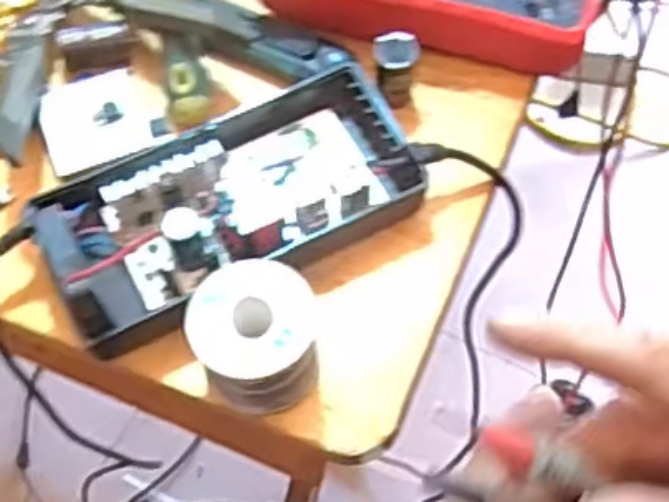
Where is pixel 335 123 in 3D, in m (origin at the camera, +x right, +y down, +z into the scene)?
(0.001, -0.067, 0.499)

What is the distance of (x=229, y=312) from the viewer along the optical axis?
0.411m

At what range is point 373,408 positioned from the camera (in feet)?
1.465

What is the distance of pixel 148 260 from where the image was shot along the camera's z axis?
18.43 inches

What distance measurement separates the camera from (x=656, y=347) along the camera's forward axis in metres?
0.269

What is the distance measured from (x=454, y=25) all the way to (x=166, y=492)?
2.070 ft

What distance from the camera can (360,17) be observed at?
0.508 m

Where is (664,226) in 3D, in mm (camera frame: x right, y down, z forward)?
(381, -29, 1095)

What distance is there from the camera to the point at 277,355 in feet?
1.345

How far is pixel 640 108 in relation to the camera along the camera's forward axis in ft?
3.802

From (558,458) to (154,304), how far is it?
231 mm

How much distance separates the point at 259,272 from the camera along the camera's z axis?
41.9 cm

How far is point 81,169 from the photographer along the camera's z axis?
488 millimetres

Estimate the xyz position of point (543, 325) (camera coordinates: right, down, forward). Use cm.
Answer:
(6.2, 2.2, 28.4)
